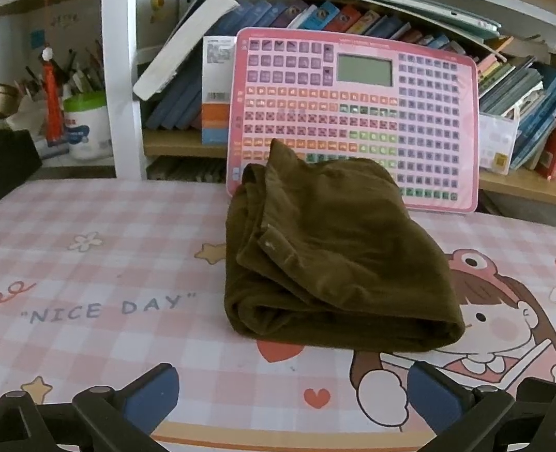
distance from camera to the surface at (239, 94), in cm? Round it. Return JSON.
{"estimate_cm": 43}

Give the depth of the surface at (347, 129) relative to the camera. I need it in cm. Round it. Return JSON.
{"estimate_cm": 44}

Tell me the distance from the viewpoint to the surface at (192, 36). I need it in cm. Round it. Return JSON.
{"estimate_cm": 41}

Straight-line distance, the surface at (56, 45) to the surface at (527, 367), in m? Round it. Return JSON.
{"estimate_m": 0.96}

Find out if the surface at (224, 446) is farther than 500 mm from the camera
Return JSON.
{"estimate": false}

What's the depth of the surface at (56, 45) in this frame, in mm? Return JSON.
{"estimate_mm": 681}

